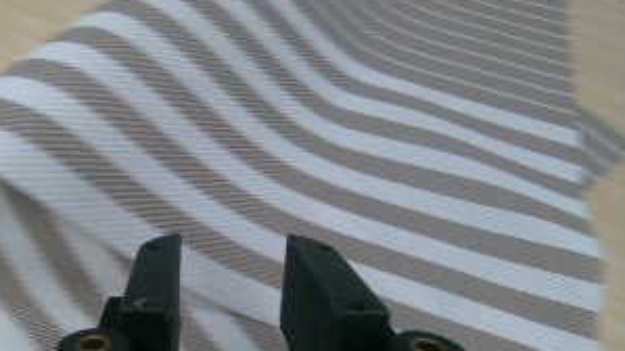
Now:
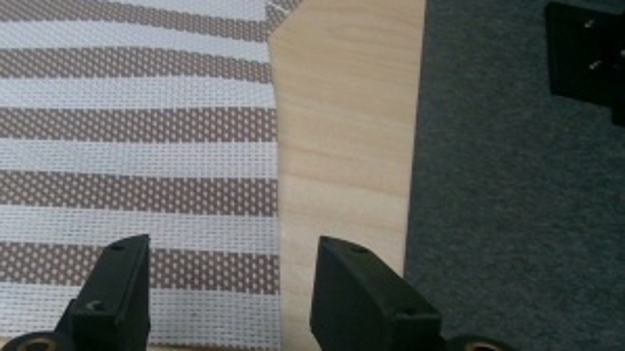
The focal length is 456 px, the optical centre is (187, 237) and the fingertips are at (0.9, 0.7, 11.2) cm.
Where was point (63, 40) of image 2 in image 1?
[429, 163]
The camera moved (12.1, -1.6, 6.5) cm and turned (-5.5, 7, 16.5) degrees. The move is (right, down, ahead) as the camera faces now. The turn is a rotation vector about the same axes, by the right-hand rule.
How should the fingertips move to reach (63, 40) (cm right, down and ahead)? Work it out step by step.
In image 1: (429, 163)
Lens distortion: small
With the camera's turn undone = (429, 163) rotated by (5.5, -7, -16.5) degrees = (332, 66)
Disparity in x = 332 - 63 = 269 px
Pixels from centre = 332 - 187 = 145 px
Depth = (focal length * move right - pixels from centre * move ahead) / disparity = (456 * 12.1 - 145 * 6.5) / 269 = (5517.6 - 942.5) / 269 = 4575.1 / 269 = 17.0 cm
Right of the camera = (x - centre x) * depth / focal length = (63 - 187) * 17.0 / 456 = -4.6 cm
Down from the camera = (y - centre y) * depth / focal length = (40 - 237) * 17.0 / 456 = -7.3 cm
From the fingertips = (right, down, depth) - fingertips = (-4.6, -7.3, 17.0) - (0.9, 0.7, 11.2) = (-5.5, -8.0, 5.8) cm
Between the fingers? no
